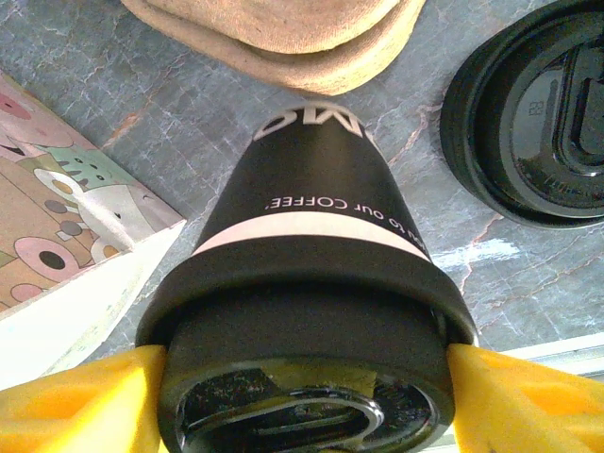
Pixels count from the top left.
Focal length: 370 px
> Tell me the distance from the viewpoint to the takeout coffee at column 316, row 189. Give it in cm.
9.5 cm
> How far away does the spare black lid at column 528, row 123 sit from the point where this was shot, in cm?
13.3 cm
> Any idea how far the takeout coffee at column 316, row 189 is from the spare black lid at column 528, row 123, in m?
0.091 m
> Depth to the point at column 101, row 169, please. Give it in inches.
7.8 in
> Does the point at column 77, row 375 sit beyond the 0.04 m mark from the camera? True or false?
True
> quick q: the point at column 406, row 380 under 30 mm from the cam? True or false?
False
